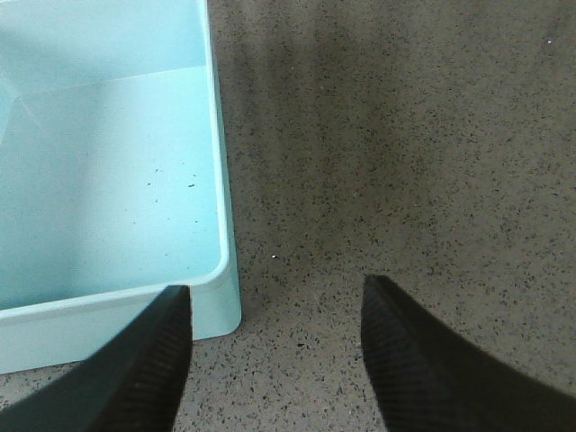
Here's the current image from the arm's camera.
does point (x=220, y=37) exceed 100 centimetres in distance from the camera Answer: no
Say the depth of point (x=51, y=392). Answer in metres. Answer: 0.069 metres
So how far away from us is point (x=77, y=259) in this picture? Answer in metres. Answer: 0.353 metres
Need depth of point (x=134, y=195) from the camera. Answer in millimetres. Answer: 385 millimetres
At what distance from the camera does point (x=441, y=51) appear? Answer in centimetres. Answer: 46.6 centimetres
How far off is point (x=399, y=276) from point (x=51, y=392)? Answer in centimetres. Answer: 28.3 centimetres
